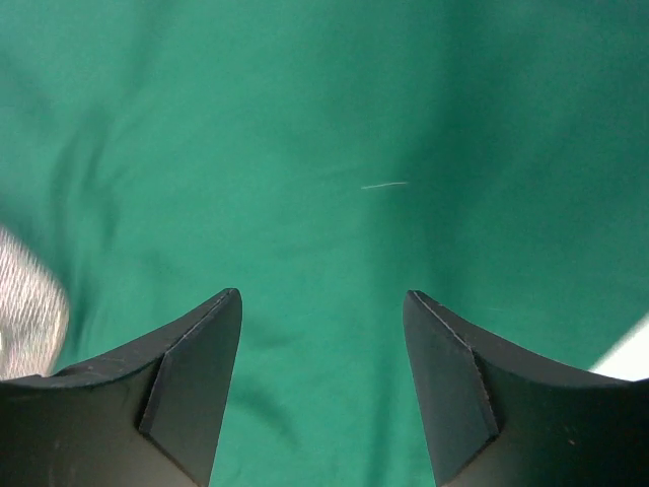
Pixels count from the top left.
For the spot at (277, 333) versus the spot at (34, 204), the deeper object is the spot at (34, 204).
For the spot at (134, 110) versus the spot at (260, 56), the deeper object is the spot at (134, 110).
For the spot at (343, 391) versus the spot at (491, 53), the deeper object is the spot at (343, 391).
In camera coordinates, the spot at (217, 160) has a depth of 0.26m.
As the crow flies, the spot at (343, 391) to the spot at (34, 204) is 0.29m.
